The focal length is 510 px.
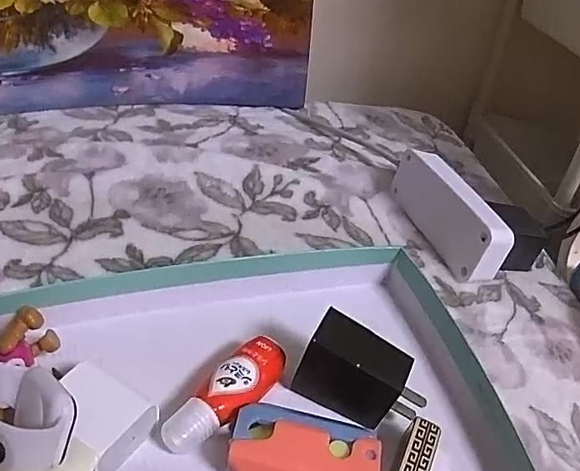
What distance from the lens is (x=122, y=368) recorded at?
250mm

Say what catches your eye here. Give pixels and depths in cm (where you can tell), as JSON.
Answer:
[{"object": "black charger", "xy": [352, 368], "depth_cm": 23.6}, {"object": "white box", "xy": [452, 216], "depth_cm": 37.9}, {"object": "teal-rimmed white tray", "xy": [483, 393], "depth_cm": 26.3}, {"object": "white strap", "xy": [5, 423]}, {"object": "red-capped tube", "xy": [231, 385], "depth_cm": 23.2}]

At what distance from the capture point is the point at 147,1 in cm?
45.3

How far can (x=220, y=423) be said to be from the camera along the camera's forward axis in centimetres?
22.3

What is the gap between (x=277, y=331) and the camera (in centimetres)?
29.2

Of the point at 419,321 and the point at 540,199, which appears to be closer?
the point at 419,321

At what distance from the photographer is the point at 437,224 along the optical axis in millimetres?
393

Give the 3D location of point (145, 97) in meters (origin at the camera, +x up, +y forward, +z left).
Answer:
(0.146, 0.500, 0.137)

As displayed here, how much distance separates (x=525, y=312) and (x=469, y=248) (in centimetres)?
6.9

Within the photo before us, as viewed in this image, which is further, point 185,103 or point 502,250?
point 185,103

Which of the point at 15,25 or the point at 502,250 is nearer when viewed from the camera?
the point at 502,250

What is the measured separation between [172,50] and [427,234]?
29.2 cm

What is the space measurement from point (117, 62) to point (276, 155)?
18.4 cm

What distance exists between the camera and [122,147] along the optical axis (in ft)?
1.358

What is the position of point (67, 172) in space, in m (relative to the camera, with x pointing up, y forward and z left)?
(0.057, 0.381, 0.170)

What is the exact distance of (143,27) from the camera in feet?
1.527

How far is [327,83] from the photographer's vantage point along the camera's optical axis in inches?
23.87

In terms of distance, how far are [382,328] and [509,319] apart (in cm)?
11.6
